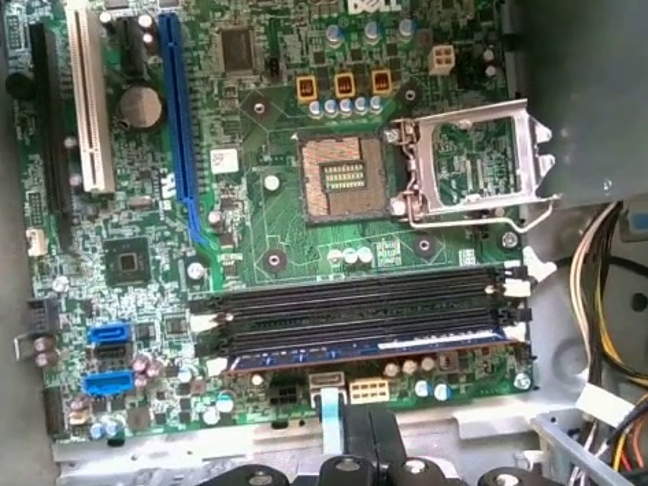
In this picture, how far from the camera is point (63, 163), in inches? 10.1 inches
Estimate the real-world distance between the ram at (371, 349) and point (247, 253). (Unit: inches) 3.0 inches
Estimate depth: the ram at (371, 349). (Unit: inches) 9.8 inches
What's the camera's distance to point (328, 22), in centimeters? 26.9 centimeters
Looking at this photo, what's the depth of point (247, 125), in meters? 0.268 meters
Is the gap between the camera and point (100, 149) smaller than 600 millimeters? yes
